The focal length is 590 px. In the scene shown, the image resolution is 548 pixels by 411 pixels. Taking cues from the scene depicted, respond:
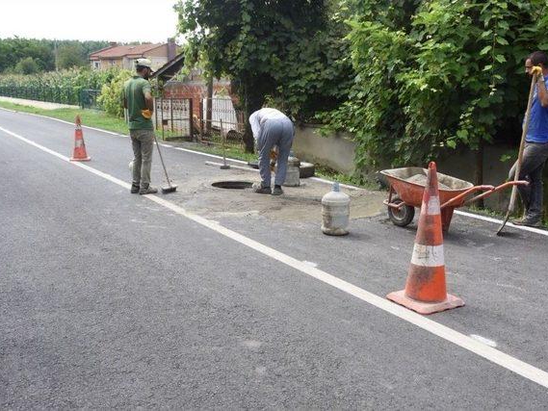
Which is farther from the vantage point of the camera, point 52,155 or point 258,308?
point 52,155

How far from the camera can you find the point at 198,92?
90.7ft

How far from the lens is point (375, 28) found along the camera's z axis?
9.23 metres

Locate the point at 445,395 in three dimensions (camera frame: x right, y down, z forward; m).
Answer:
(0.94, 1.05, 3.22)

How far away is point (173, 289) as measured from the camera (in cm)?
491

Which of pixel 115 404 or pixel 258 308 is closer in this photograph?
pixel 115 404

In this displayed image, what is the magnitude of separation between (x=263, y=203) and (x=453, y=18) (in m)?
3.68

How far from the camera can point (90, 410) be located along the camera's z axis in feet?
10.1

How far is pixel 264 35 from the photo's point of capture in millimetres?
14500

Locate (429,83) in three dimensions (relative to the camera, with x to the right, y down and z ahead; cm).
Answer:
(217, -171, 818)

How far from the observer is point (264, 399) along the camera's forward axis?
3.18 m

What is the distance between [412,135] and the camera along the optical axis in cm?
928

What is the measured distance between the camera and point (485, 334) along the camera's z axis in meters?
4.02

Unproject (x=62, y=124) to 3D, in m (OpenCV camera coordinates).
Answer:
(-9.56, -3.65, 26.41)

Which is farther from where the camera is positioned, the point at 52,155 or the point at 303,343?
the point at 52,155

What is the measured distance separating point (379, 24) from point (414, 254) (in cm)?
597

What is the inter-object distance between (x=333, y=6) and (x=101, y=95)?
898 inches

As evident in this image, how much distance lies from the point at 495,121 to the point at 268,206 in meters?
3.39

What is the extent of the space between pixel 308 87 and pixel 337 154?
1.85 metres

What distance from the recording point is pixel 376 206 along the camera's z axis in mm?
8538

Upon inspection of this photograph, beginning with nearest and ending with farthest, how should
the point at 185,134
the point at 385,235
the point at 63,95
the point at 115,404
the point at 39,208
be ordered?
the point at 115,404, the point at 385,235, the point at 39,208, the point at 185,134, the point at 63,95

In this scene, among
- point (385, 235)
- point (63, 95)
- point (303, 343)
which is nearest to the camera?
point (303, 343)

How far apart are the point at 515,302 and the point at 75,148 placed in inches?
442
